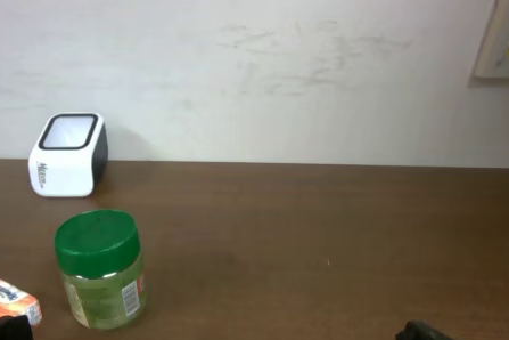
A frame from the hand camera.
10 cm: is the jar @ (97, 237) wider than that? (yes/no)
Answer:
No.
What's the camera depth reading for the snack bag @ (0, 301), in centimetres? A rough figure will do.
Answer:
30 cm.
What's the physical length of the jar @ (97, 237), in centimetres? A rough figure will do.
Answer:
10 cm.
